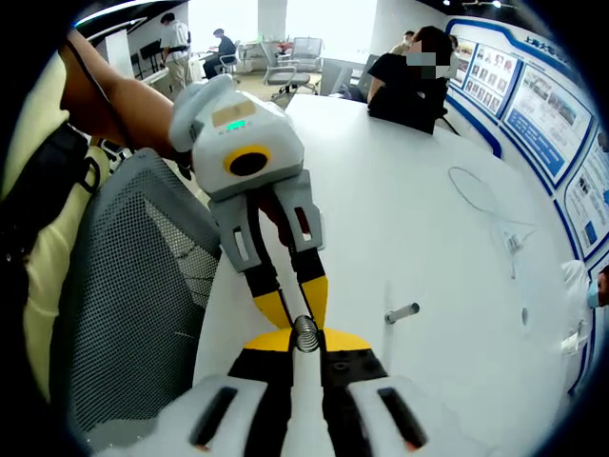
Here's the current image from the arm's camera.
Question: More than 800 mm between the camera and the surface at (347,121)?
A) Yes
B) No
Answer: B

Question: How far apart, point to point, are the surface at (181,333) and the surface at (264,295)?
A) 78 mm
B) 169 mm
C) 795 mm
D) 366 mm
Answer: B

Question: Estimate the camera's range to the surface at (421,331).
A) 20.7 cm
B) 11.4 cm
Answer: A

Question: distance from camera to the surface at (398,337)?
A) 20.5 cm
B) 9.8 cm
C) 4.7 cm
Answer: A

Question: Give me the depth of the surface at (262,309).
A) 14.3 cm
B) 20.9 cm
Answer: A

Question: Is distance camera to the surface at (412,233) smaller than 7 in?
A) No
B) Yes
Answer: A

